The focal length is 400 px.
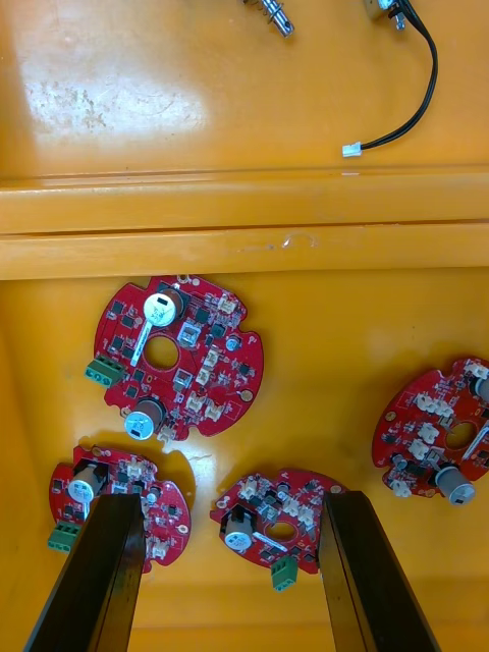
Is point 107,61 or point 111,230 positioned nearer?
point 111,230

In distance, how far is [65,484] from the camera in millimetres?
243

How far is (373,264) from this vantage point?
14.0cm

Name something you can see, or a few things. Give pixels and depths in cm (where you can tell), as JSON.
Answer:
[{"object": "curved black cable", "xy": [433, 78]}, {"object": "yellow bin", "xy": [336, 306], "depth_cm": 21.0}]

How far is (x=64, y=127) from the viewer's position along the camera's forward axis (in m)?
0.185

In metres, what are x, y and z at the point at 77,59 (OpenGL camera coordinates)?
(-0.070, 0.114, -0.177)

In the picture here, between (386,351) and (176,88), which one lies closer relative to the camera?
(176,88)

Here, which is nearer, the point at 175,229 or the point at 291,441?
the point at 175,229

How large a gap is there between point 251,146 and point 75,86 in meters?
0.084

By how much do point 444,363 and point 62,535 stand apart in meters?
0.249

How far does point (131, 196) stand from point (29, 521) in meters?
0.216

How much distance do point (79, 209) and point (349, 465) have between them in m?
0.206

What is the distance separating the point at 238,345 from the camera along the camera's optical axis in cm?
20.3

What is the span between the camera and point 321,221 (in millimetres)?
135

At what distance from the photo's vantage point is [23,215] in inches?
5.28

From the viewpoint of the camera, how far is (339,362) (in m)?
0.220

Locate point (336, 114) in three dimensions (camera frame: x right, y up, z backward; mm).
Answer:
(47, 93, -183)

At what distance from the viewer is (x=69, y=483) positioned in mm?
221
